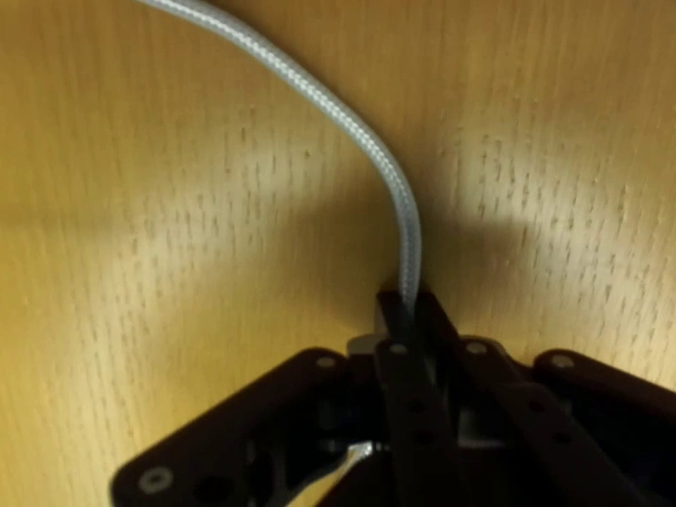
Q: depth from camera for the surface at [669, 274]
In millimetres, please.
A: Estimated at 166 mm.
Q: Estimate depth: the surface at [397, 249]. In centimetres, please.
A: Somewhere near 16.6 cm.
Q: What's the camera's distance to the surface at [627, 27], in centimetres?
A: That's 14.3 cm.
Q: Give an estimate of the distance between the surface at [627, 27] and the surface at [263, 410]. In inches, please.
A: 5.4 in or so.
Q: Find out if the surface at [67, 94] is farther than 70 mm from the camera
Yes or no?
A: Yes.
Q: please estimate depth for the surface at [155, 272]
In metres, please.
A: It's 0.171 m away.
